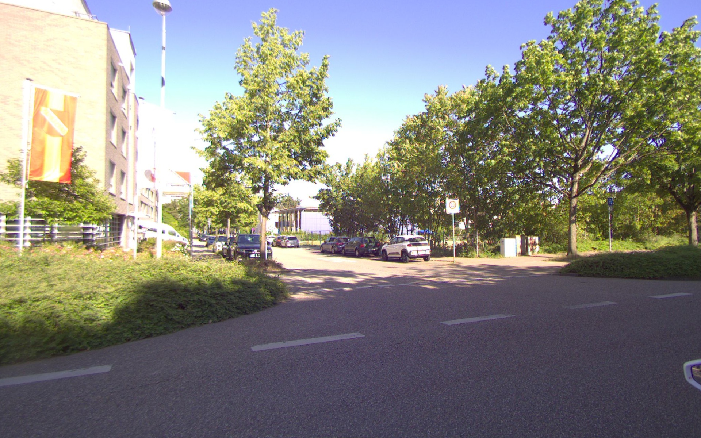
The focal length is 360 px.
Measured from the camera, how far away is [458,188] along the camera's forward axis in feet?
70.1

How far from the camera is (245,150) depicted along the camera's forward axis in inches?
618

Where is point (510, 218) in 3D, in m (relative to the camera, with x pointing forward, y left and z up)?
(24.76, -10.83, 0.24)

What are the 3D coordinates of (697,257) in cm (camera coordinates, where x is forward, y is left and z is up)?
(1262, -1208, -121)

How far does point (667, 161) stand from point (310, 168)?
21195 mm

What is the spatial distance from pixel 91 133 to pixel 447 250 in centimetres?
2149

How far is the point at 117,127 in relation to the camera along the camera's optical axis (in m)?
23.5

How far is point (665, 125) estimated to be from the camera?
15.0 metres

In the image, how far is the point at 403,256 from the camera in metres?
20.0

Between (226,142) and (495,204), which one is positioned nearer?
(226,142)

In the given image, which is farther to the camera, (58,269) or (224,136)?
(224,136)

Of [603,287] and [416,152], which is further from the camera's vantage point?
[416,152]

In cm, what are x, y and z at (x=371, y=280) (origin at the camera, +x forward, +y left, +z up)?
(1125, -57, -178)

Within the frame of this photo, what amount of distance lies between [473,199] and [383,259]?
6026 mm

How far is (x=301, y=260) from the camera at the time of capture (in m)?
20.5

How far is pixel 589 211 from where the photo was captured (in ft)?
87.1

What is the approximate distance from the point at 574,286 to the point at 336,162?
1166 inches

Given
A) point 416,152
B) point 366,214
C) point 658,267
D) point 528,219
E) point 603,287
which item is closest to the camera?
point 603,287

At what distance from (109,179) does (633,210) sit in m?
37.1

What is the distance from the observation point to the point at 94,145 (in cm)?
1922

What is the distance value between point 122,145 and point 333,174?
19726 millimetres

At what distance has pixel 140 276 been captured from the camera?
21.2 feet

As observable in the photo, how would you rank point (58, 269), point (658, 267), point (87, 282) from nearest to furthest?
point (87, 282), point (58, 269), point (658, 267)
